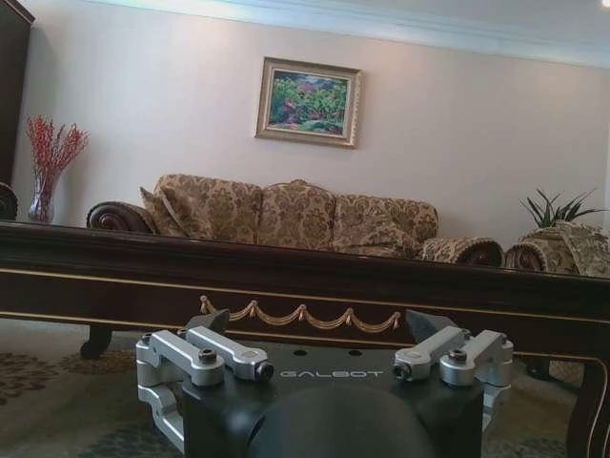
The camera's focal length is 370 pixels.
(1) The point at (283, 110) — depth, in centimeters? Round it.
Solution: Depth: 282 centimeters.
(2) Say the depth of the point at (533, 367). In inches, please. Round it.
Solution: About 68 inches.
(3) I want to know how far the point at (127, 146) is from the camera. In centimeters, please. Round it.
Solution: That's 273 centimeters.
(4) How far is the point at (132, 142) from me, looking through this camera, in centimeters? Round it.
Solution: Approximately 274 centimeters.
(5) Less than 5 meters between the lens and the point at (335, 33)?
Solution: Yes.
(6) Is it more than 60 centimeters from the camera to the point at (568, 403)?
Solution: Yes.
